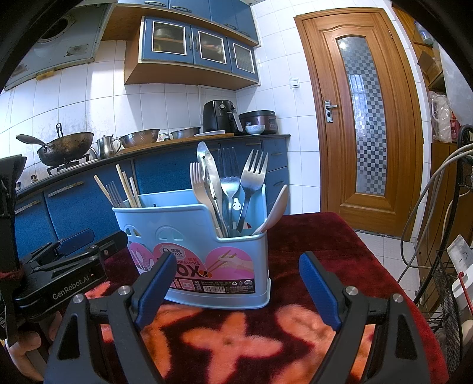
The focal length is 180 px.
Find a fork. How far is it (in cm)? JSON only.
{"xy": [252, 180], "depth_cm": 20.3}
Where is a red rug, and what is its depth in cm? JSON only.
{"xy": [280, 343], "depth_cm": 14.2}
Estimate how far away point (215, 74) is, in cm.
109.9
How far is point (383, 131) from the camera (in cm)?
90.7
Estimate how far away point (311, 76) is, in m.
1.084
